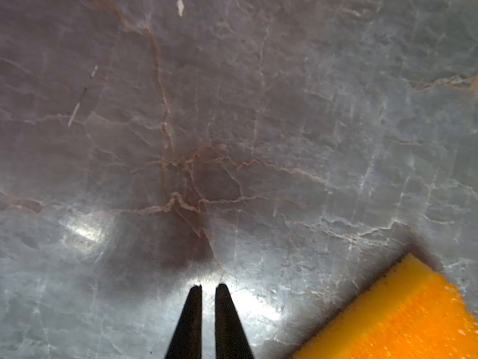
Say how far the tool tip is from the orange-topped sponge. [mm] 90 millimetres
